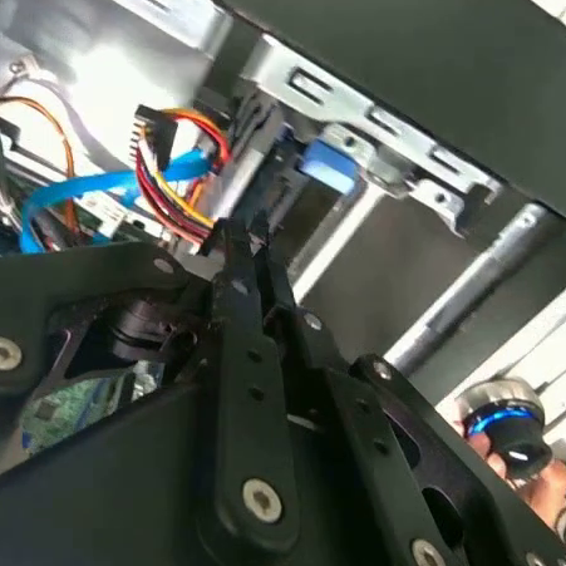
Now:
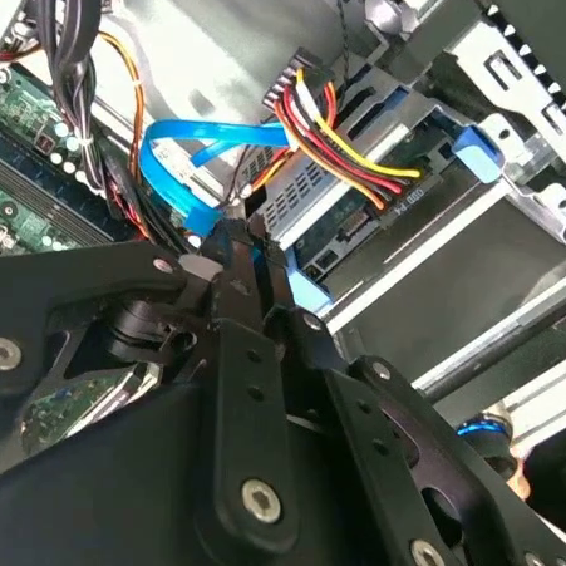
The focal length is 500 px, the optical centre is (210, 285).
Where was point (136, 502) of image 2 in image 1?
on the gripper
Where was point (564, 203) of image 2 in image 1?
[441, 198]
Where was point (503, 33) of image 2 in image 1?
[292, 49]
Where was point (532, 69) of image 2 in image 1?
[338, 78]
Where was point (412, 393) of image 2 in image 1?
on the gripper
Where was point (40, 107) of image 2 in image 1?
out of view
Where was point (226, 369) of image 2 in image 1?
on the gripper
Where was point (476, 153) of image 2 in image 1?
[321, 167]
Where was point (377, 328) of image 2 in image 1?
[335, 338]
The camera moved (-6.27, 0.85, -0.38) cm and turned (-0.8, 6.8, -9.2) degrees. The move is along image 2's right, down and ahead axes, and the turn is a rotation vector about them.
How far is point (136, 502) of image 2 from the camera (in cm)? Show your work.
Match in image 1: it moves with the camera, so can't triangulate
Depth by eye ~ 6.3 cm
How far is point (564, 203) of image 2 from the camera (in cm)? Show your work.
Match in image 1: (441, 198)
Lens distortion: small
Corrected for the turn = (441, 198) rotated by (0.8, -6.8, 9.2) degrees = (384, 227)
Parallax in x = 384 - 564 = -180 px
Pixels from centre = 384 - 210 = 174 px
Depth = (focal length * move right - pixels from centre * move ahead) / parallax = (500 * (-6.27) - 174 * (-0.38)) / (-180) = (-3135 - (-66.12)) / (-180) = -3068.88 / (-180) = 17.0 cm
